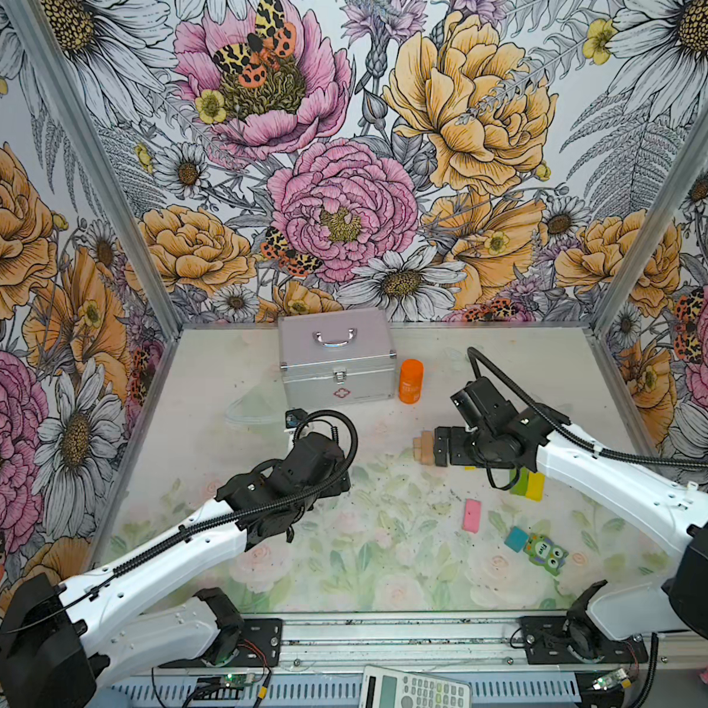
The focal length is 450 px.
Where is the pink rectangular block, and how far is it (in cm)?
(472, 511), 90.5 cm
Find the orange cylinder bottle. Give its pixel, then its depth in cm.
(410, 371), 102.4 cm
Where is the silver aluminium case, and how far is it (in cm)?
(341, 356), 96.4 cm
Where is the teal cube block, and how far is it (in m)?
(515, 538), 0.869 m
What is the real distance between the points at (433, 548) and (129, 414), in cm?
75.9
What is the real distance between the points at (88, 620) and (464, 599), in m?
0.603
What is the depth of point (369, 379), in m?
1.002
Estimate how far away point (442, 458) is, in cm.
76.8
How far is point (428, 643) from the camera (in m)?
0.769
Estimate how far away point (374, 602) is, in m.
0.796
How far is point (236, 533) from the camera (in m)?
0.518
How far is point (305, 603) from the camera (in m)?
0.804
